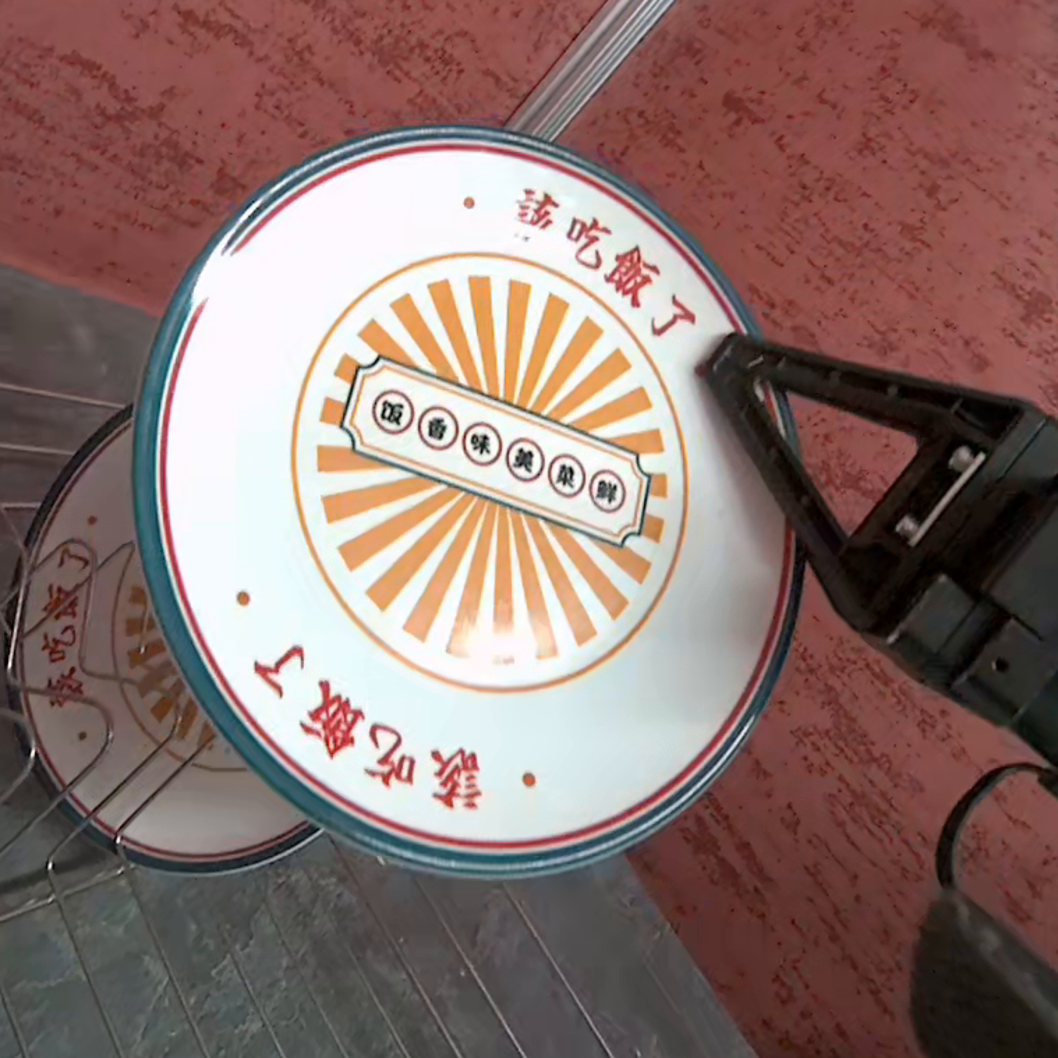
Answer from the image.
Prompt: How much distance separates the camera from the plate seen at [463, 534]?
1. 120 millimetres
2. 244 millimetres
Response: 2

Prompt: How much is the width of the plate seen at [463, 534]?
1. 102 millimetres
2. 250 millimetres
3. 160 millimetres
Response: 3

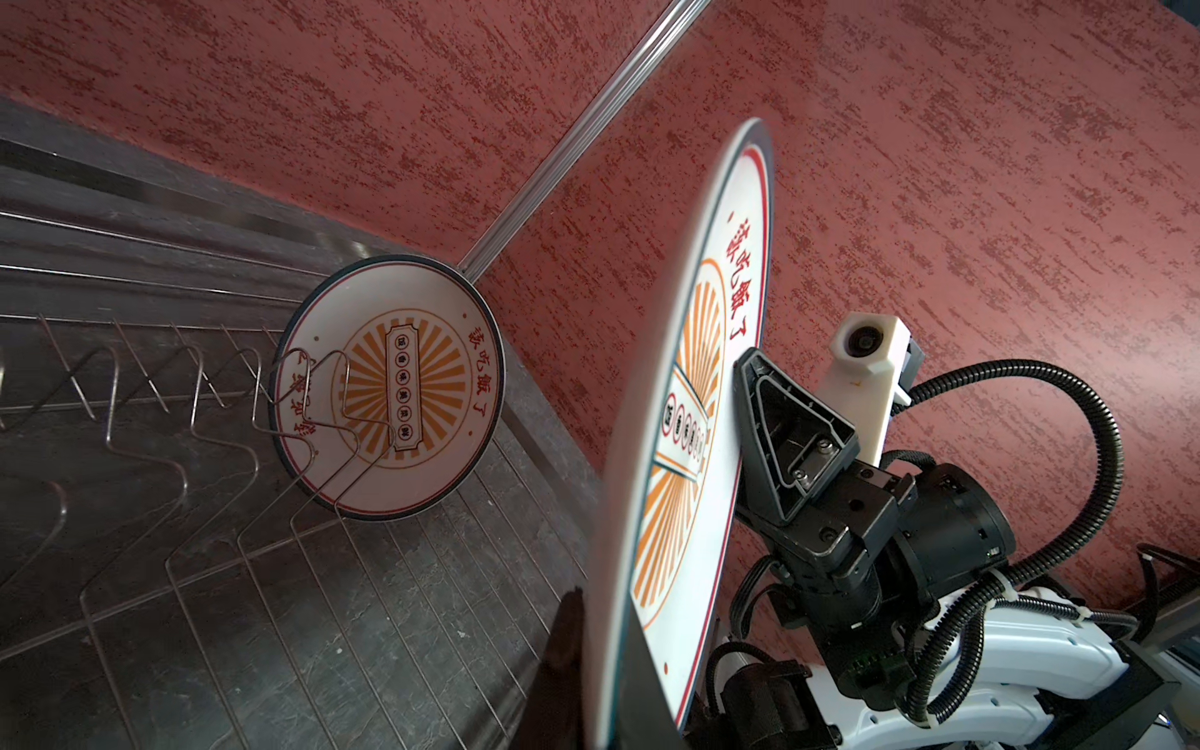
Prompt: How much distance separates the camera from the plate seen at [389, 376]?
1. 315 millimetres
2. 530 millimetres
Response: 1

